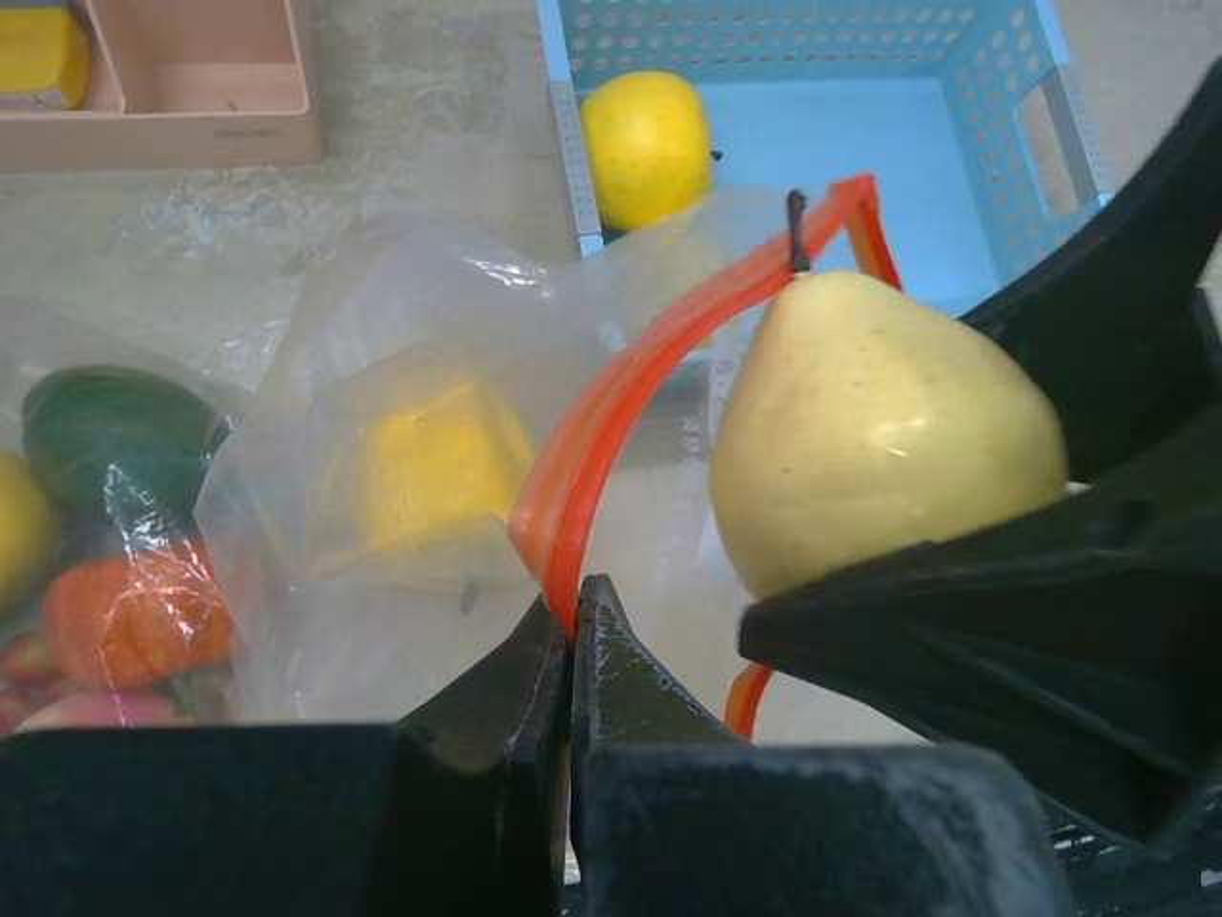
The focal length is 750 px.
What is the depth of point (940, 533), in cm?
13.4
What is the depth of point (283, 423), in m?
0.35
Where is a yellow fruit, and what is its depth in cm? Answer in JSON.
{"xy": [642, 119], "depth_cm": 35.6}
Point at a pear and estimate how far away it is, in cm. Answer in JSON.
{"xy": [884, 430], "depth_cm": 13.7}
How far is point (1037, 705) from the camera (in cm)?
12.9
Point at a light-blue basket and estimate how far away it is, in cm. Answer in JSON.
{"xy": [825, 90], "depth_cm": 47.2}
